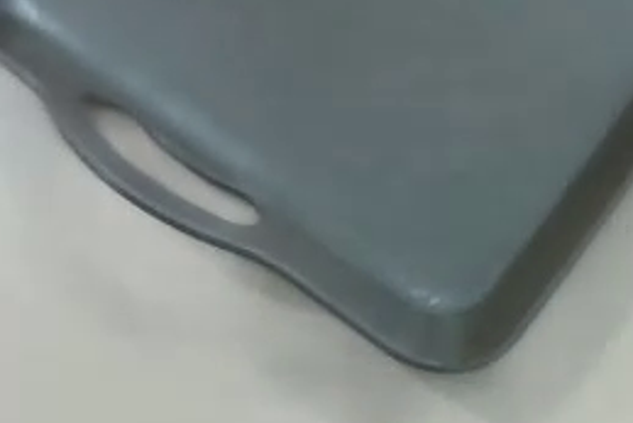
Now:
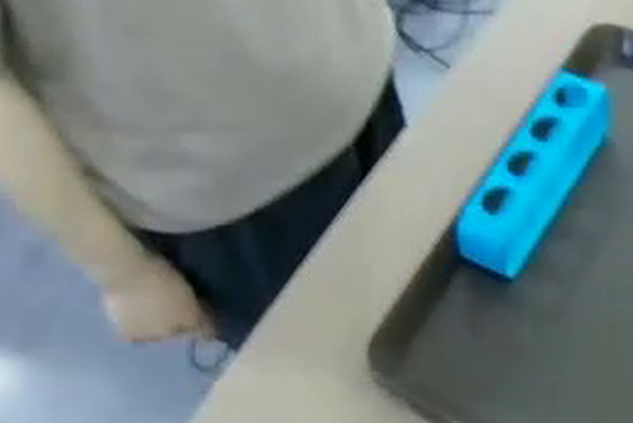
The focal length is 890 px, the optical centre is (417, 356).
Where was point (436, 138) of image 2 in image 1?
out of view
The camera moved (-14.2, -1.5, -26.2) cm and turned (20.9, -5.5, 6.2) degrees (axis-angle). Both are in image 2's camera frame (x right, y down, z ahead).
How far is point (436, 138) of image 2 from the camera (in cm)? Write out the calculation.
Match in image 1: out of view, so can't triangulate
Depth ≈ 73.6 cm
